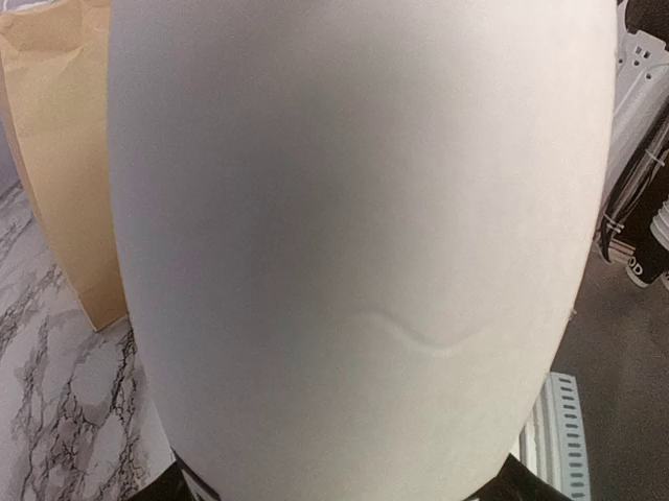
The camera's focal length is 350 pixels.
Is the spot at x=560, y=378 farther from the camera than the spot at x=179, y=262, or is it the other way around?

spot at x=560, y=378

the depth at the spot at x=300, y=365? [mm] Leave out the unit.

45

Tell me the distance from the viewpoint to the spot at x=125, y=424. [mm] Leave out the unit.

221

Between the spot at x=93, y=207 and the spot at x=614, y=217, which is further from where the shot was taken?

spot at x=614, y=217

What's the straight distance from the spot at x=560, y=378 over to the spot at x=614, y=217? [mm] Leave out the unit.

370

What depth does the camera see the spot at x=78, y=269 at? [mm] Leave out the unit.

226

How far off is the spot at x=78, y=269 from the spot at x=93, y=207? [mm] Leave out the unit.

55

